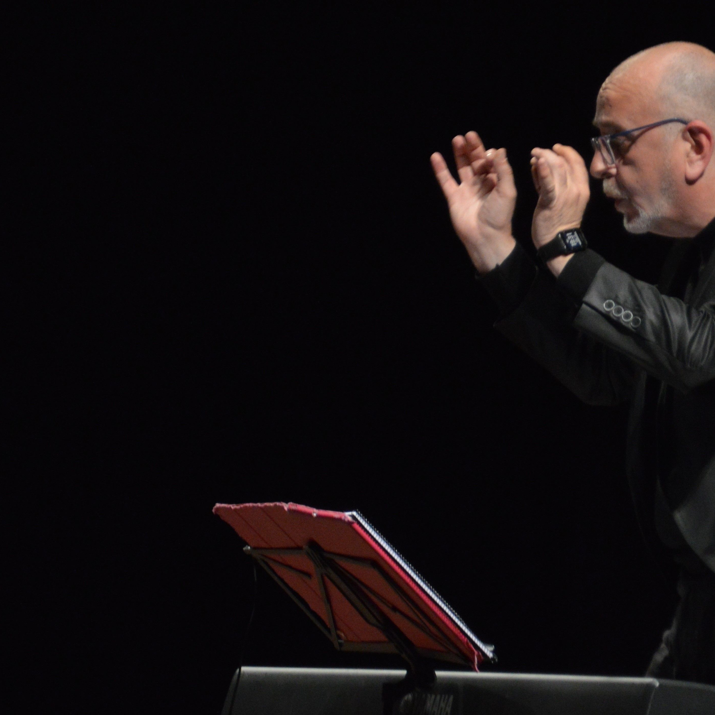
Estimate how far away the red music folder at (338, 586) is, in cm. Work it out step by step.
Edges: (214, 507), (495, 659)
Physical size ≈ 38.6 cm
Size in pixels = √((495 − 214)² + (659 − 507)²) = 319 px
Focal length ≈ 9180 px
Depth = focal length × physical size / size in pixels = 9180 × 38.6 / 319 = 1110.8 cm
